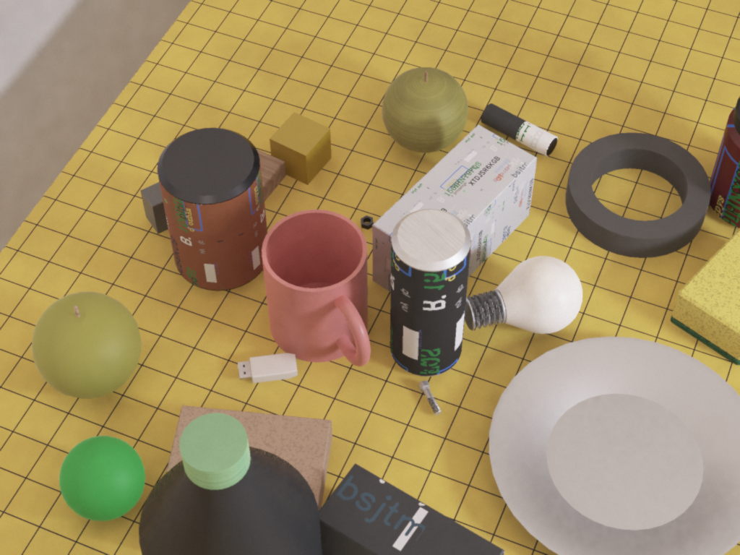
(1) What's the distance between the plug @ (x=268, y=368) and the cube @ (x=302, y=147)?
Solution: 197mm
(2) What's the distance between the bolt @ (x=429, y=397) and the mug @ (x=318, y=264)?
Solution: 135mm
(3) What's the distance between pixel (x=124, y=233) and pixel (x=198, y=478)?
Solution: 506mm
(4) What's the distance between pixel (x=368, y=233) and pixel (x=62, y=444)?
Solution: 288mm
(5) What's the distance between pixel (x=618, y=242) and pixel (x=446, y=169)?
Solution: 147mm
